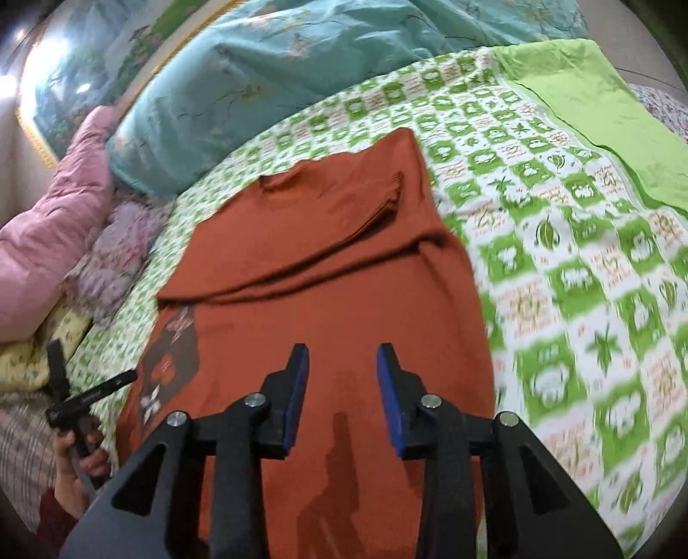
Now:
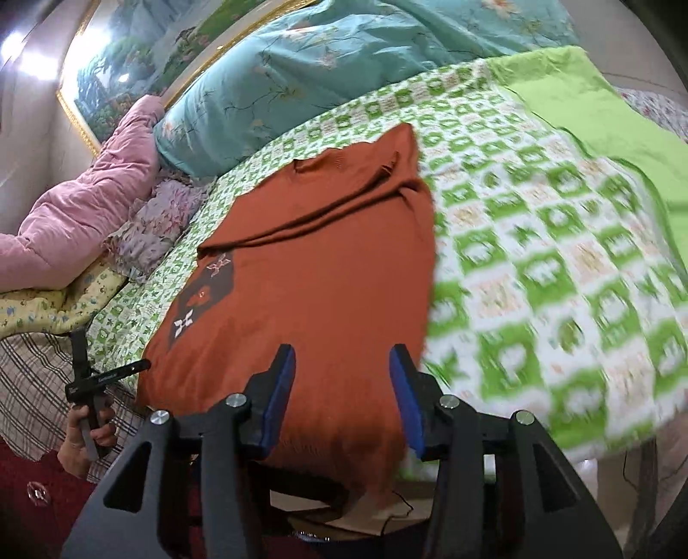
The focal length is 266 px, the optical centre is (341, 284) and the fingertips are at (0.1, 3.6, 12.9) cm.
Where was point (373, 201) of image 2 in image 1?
[377, 259]
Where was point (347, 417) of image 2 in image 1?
out of view
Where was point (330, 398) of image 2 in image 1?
out of view
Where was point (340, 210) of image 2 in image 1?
[327, 266]
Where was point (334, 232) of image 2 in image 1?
[322, 301]
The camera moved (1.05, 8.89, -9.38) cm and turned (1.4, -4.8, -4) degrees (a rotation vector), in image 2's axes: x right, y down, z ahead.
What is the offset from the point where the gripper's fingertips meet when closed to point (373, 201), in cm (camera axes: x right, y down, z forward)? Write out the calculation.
Match in image 1: (377, 259)
Lens distortion: small
With the camera's turn undone = (377, 259) rotated by (-1.4, 4.8, 4) degrees = (401, 269)
Disparity in y = 269 - 201 = 68 px
Pixels from centre = 269 - 284 = -15 px
Depth = (focal length * move down - pixels from centre * move ahead) / disparity = (266 * 8.89 - (-15) * (-9.38)) / 68 = (2364.74 - 140.7) / 68 = 2224.04 / 68 = 32.7 cm
Right of the camera ≈ 4.0 cm
Down from the camera ≈ -10.7 cm
Offset = (right, down, depth) - fingertips = (4.0, -10.7, 32.7) - (0.1, 3.6, 12.9) = (3.9, -14.3, 19.8) cm
Would closing now pinch that exact spot? no
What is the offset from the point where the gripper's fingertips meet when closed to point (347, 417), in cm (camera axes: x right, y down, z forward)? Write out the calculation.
Match in image 1: out of view, so can't triangulate
Depth by eye ≈ 15.9 cm
Right of the camera ≈ 0.4 cm
Down from the camera ≈ 8.7 cm
Offset = (right, down, depth) - fingertips = (0.4, 8.7, 15.9) - (0.1, 3.6, 12.9) = (0.3, 5.1, 3.0) cm
Would closing now pinch that exact spot? no
